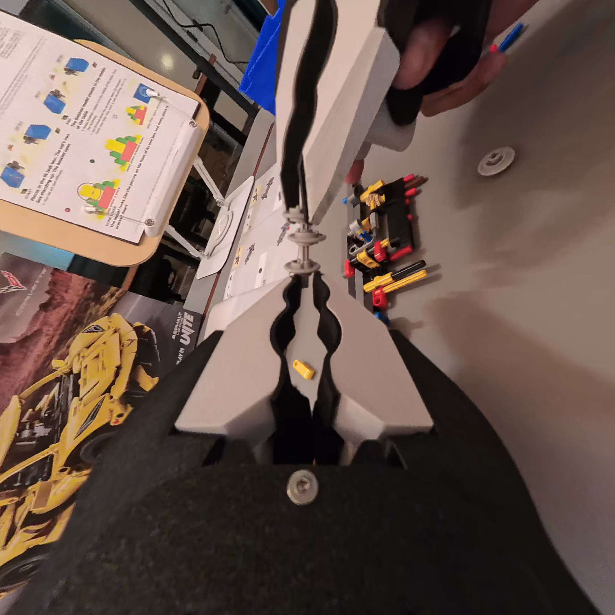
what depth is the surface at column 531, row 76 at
6.5 in
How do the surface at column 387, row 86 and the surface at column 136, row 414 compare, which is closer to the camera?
The surface at column 136, row 414
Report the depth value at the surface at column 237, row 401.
2.8 in
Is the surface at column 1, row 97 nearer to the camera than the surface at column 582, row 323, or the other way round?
The surface at column 582, row 323
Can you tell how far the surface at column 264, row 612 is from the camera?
1.4 in
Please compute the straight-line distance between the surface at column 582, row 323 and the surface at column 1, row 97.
27.4 in
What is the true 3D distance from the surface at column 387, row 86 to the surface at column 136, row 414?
5.2 in
